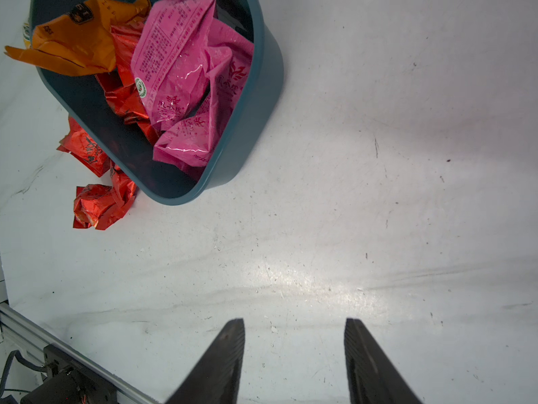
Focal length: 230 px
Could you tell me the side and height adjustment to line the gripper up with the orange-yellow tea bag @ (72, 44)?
Left by 18.4 cm, up by 11.3 cm
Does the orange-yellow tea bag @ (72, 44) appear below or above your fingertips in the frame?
Above
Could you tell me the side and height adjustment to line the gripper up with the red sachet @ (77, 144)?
Left by 25.1 cm, up by 2.9 cm
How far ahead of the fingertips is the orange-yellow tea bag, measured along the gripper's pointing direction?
Approx. 15.4 cm
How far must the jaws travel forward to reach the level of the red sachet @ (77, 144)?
Approx. 19.2 cm
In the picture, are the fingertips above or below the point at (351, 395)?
Above
